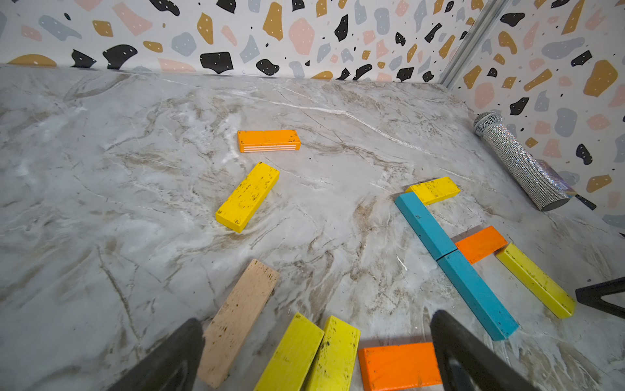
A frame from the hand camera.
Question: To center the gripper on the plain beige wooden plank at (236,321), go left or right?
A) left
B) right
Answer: A)

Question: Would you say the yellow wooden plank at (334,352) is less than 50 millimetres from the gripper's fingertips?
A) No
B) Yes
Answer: A)

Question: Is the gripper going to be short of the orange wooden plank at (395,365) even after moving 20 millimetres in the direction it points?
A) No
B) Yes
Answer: B)

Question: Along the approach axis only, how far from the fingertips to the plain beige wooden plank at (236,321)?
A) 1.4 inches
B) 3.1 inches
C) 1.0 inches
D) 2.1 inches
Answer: D)

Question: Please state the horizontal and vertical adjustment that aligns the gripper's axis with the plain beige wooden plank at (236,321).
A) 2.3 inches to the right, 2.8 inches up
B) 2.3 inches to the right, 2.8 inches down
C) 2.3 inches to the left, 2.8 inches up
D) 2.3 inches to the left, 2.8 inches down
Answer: D)

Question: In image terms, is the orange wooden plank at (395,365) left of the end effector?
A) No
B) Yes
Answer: A)

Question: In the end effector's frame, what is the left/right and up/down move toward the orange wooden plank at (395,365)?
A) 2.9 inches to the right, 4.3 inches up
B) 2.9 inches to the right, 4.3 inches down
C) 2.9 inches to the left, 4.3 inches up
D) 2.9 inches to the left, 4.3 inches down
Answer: B)

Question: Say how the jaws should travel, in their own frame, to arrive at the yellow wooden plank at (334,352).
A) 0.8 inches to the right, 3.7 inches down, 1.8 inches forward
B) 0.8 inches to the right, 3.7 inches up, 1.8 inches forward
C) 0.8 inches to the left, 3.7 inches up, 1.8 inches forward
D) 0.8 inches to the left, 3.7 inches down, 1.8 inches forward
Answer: A)

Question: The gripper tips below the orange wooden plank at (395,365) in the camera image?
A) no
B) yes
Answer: A)

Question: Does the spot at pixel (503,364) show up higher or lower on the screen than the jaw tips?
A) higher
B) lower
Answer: B)

